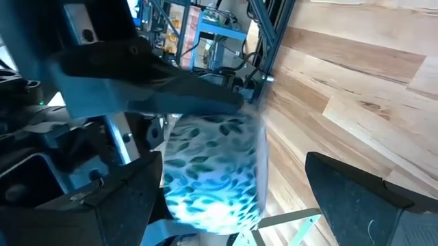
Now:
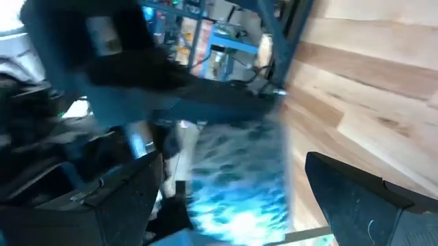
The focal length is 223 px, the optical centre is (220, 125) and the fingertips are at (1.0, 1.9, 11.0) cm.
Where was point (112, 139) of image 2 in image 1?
[91, 130]
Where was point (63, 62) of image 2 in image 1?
[34, 51]
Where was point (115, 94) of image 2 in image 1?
[90, 83]
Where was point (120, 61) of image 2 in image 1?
[96, 51]
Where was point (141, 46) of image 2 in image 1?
[120, 36]
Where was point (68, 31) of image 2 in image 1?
[38, 20]
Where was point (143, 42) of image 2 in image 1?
[123, 31]
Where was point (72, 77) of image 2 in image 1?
[44, 67]
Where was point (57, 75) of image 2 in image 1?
[28, 65]
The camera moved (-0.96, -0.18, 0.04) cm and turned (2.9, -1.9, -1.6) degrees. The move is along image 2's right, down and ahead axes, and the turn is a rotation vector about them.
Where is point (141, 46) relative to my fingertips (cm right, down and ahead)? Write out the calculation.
In image 1: (120, 36)
Lens distortion: small
With the camera's turn undone = (120, 36) rotated by (-2.9, 1.9, 1.6) degrees = (133, 47)
Disparity in x = 133 - 141 = -8 px, too small to triangulate
Estimated depth ≈ 13.4 cm
Right of the camera = (x - centre x) · depth / focal length = (141 - 220) · 13.4 / 223 = -4.7 cm
Down from the camera = (y - centre y) · depth / focal length = (46 - 125) · 13.4 / 223 = -4.7 cm
From the fingertips = (right, down, depth) - fingertips = (-4.7, -4.7, 13.4) - (1.0, 1.9, 11.0) = (-5.7, -6.6, 2.4) cm
Would the fingertips close on that exact spot? no
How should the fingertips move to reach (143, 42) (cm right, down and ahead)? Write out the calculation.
In image 1: (123, 31)
Lens distortion: small
With the camera's turn undone = (123, 31) rotated by (-2.9, 1.9, 1.6) degrees = (136, 43)
Disparity in x = 136 - 143 = -7 px, too small to triangulate
Estimated depth ≈ 13.5 cm
Right of the camera = (x - centre x) · depth / focal length = (143 - 220) · 13.5 / 223 = -4.7 cm
Down from the camera = (y - centre y) · depth / focal length = (42 - 125) · 13.5 / 223 = -5.0 cm
From the fingertips = (right, down, depth) - fingertips = (-4.7, -5.0, 13.5) - (1.0, 1.9, 11.0) = (-5.7, -6.9, 2.5) cm
Would the fingertips close on that exact spot? no
